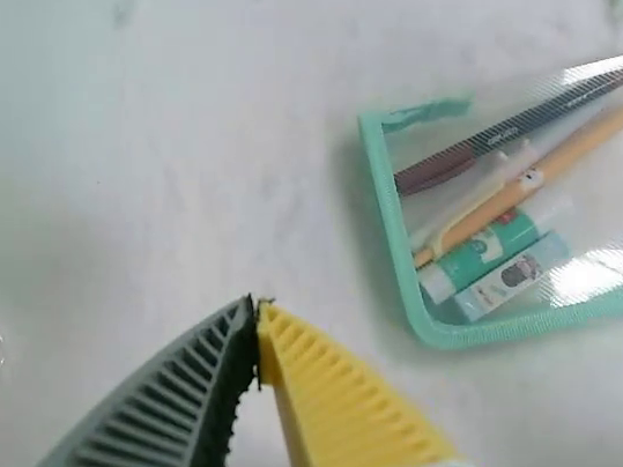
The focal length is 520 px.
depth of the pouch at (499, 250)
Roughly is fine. 12 inches
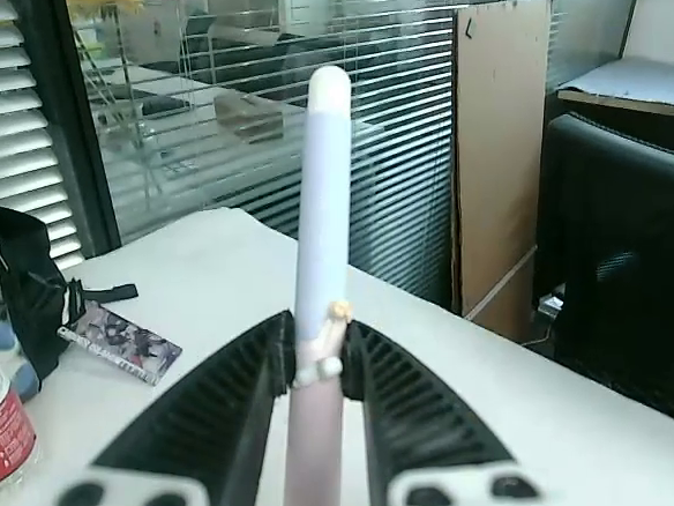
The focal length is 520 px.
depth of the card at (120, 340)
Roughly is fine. 19 inches
